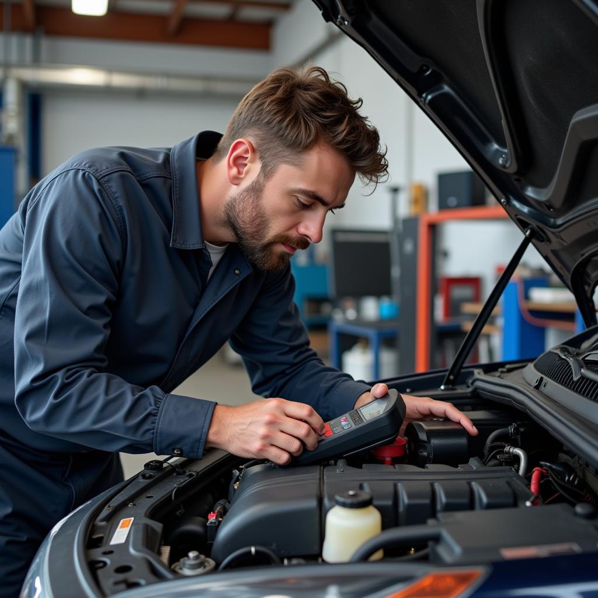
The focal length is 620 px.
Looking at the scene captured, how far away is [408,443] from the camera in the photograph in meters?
1.17

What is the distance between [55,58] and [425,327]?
22.8 feet

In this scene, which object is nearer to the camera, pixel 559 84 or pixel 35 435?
pixel 559 84

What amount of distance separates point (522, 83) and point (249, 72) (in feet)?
27.7

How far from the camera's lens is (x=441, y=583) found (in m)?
0.61

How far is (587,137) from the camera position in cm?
101

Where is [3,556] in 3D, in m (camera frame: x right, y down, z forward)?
(-0.55, 0.48, 1.17)

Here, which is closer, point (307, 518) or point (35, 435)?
point (307, 518)

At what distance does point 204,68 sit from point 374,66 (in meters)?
3.43

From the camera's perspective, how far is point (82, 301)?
3.46ft

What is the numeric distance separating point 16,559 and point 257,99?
1027 mm

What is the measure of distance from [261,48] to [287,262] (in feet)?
27.2

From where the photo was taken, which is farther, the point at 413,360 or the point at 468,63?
the point at 413,360

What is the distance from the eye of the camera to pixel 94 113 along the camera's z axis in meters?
8.56

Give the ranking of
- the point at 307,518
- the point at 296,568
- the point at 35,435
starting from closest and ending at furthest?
the point at 296,568
the point at 307,518
the point at 35,435

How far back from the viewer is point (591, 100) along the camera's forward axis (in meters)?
0.97

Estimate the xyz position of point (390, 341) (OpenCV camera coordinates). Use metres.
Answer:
(0.69, 0.32, 4.68)

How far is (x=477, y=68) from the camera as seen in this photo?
114 cm

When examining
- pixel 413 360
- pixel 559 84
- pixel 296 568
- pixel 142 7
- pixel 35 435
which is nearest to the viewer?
pixel 296 568

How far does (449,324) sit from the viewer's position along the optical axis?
4.07 m

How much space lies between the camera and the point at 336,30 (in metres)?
6.64

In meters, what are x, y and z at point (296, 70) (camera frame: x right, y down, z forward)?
(0.00, -0.52, 1.41)

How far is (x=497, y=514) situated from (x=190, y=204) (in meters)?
0.85
